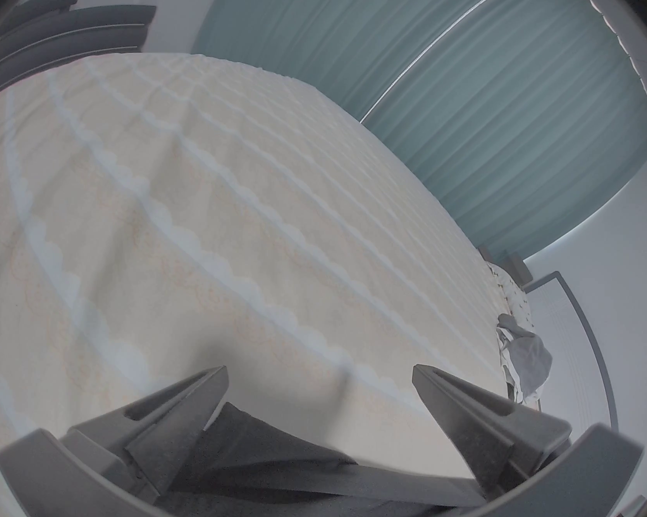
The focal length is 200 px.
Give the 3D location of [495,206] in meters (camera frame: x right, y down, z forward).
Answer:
(1.296, -0.410, 1.225)

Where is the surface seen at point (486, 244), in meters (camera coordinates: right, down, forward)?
(1.373, -0.135, 1.427)

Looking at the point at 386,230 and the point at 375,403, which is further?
the point at 386,230

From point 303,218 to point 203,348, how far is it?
153 mm

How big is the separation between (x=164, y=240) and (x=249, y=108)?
31.3 cm

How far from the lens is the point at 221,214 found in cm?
14.9

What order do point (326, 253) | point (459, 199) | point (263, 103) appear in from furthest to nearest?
point (459, 199)
point (263, 103)
point (326, 253)

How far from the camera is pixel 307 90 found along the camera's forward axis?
2.349 feet

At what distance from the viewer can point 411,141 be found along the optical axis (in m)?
1.19

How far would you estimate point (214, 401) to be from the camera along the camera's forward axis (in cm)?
7.0

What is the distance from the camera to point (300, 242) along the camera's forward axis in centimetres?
18.7

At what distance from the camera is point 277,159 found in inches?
9.64

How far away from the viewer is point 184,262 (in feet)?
0.37

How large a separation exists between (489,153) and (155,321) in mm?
1715

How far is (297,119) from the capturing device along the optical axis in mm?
391

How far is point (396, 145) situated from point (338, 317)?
1441 mm

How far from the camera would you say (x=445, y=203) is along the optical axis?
136.0cm

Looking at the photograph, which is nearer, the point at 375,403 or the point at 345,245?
the point at 375,403

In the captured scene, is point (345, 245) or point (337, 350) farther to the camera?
point (345, 245)

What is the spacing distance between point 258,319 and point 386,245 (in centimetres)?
22.2

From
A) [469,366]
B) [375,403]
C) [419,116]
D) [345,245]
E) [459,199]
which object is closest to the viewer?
[375,403]

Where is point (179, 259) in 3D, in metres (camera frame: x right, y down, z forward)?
(-0.092, 0.000, 0.111)

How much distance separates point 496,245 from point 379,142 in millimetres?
1372
